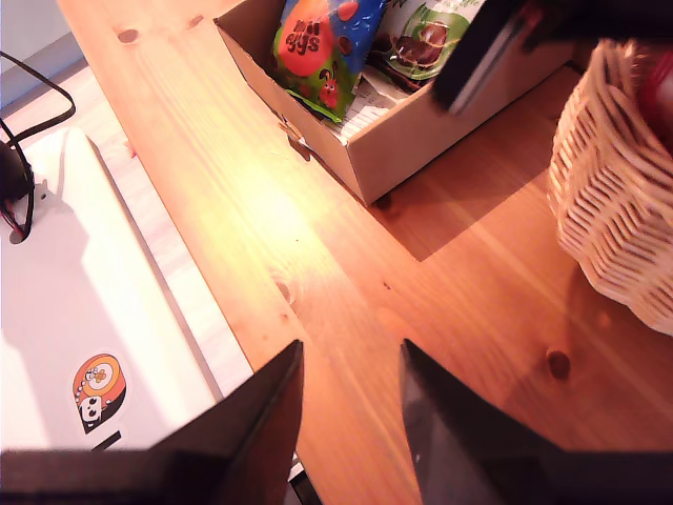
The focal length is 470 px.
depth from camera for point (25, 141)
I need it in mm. 485mm or so.
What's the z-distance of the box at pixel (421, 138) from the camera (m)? Roughly 0.330m from the viewpoint.
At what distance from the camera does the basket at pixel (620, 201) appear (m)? Around 0.201m.
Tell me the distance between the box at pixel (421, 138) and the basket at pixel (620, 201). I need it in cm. That's roughly 15.5cm.
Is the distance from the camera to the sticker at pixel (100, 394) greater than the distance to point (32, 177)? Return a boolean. false
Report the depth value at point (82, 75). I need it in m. Estimated at 1.920m.
